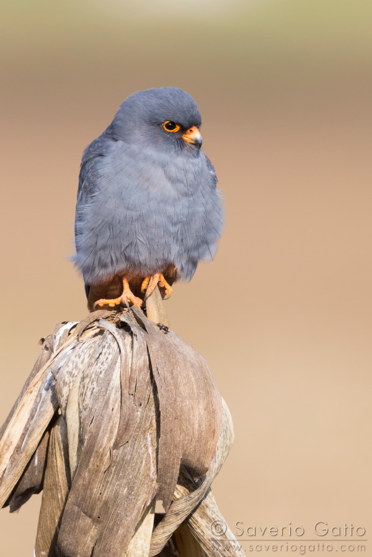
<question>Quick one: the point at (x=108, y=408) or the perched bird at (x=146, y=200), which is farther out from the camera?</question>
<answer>The perched bird at (x=146, y=200) is further away.</answer>
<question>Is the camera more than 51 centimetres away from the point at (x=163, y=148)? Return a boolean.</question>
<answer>true</answer>
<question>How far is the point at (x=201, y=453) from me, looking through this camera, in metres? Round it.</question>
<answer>Its depth is about 0.47 metres.</answer>
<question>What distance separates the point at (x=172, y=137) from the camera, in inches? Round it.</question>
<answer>Around 26 inches.</answer>
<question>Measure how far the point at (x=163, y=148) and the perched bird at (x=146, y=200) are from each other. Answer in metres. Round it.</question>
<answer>My estimate is 0.05 metres.</answer>
